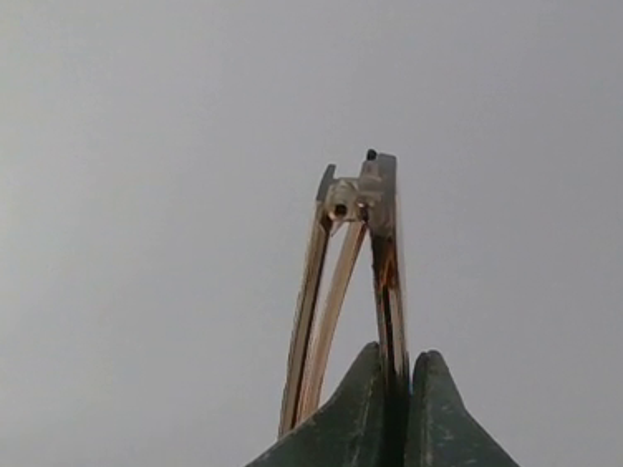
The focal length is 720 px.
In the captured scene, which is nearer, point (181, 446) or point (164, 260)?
point (164, 260)

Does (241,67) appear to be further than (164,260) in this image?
No

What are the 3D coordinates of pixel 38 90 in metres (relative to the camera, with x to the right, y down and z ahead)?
(-0.212, -0.113, 0.627)

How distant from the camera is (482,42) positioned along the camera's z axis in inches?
20.22

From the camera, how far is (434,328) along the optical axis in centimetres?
58.9

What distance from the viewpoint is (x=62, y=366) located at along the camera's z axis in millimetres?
712

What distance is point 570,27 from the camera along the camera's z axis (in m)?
0.49

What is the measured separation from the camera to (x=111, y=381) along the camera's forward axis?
0.70m

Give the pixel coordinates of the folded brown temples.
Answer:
[347,280]

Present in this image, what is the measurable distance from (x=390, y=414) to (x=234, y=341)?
0.55 meters

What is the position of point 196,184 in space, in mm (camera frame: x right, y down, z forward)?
(-90, -39, 614)

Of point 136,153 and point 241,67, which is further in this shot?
point 136,153

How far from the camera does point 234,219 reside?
61.4 centimetres

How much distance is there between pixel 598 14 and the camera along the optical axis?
1.586 ft

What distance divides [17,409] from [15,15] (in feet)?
1.21

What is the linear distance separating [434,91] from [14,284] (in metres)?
0.42

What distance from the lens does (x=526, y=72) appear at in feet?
1.67

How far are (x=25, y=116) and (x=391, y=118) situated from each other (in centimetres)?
30.3
